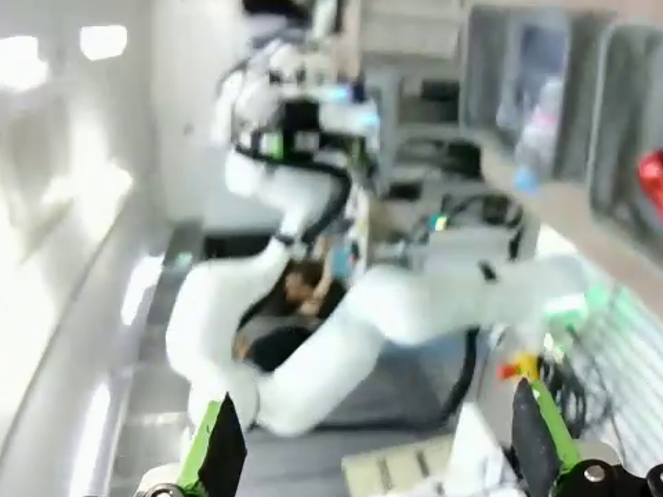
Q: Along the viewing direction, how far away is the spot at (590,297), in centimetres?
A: 80 cm
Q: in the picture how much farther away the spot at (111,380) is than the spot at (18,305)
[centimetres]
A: 111 cm
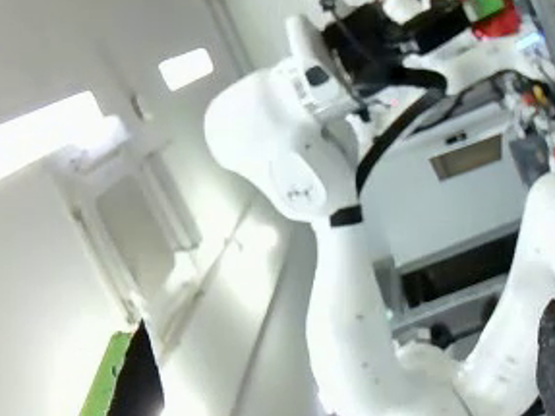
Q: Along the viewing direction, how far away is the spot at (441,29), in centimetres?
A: 67 cm
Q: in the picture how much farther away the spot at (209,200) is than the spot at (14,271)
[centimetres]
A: 186 cm
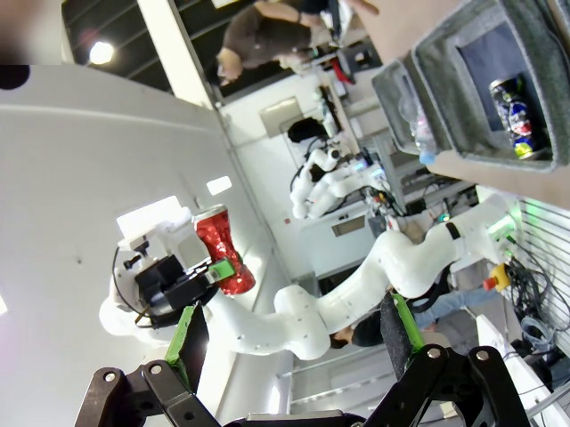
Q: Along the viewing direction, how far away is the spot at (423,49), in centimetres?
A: 47 cm
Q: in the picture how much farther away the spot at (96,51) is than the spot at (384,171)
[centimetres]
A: 164 cm
